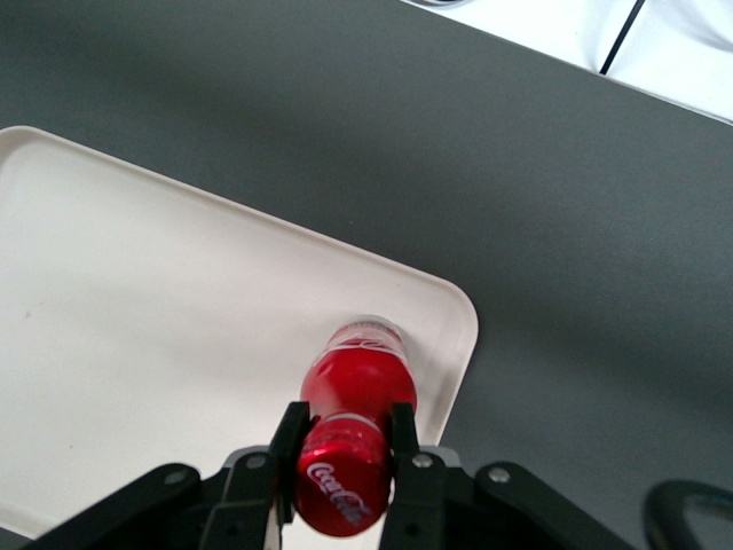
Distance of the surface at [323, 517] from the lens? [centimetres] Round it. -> It's about 12 centimetres away.
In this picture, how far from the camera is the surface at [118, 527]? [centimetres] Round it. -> It's about 9 centimetres away.
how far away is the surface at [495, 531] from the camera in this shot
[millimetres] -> 94 millimetres, roughly.
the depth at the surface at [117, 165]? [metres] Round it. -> Looks like 0.32 metres.
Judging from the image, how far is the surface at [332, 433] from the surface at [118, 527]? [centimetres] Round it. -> I get 5 centimetres.
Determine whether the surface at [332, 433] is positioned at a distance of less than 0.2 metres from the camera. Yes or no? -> Yes
